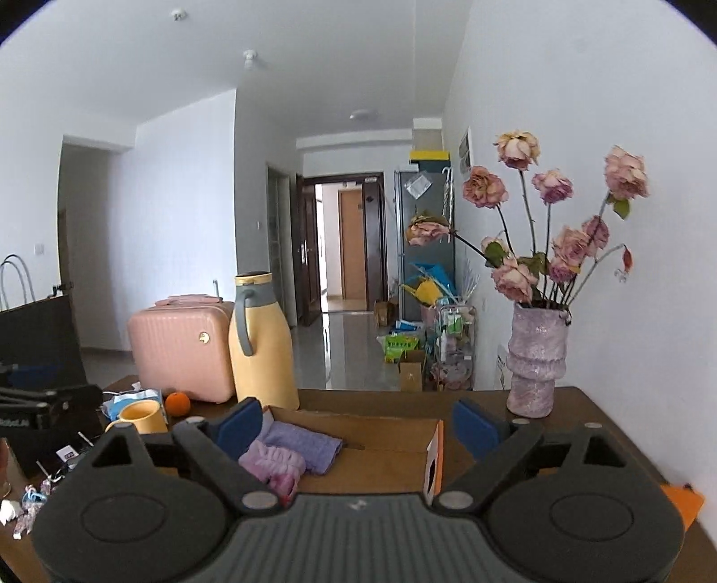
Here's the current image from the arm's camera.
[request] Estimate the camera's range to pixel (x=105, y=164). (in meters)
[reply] 2.76
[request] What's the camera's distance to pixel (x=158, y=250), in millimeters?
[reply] 2924
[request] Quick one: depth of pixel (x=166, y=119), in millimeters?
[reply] 2589
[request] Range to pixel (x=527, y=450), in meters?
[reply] 0.08
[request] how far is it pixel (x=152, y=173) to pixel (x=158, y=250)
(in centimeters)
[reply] 85
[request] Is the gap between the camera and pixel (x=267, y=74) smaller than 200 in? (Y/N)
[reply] Y
